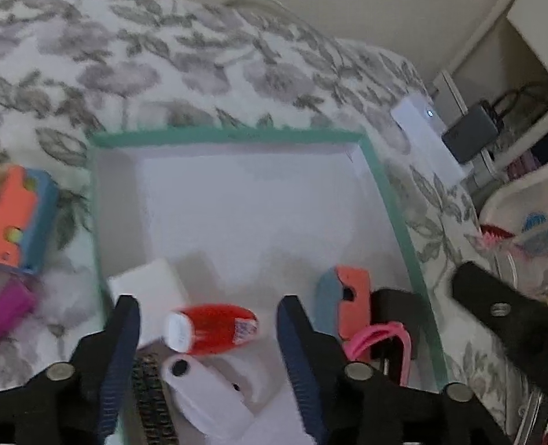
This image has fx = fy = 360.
Input: Tell me which of the green-rimmed box at (398,215) and point (294,110) is more distant from the lens.
Output: point (294,110)
Input: Tell me which of the orange-blue block at (19,224) and point (398,117) is more distant from the lens.
Output: point (398,117)
Input: Tell me which of point (306,28) and point (24,312) is more distant from the lens.
Output: point (306,28)
Input: Tell me which of point (235,64) and point (32,162) is more distant from the lens.
Output: point (235,64)
Input: Depth estimate for point (181,320), please. In inches, please. Roughly is fine.
Output: about 7 inches
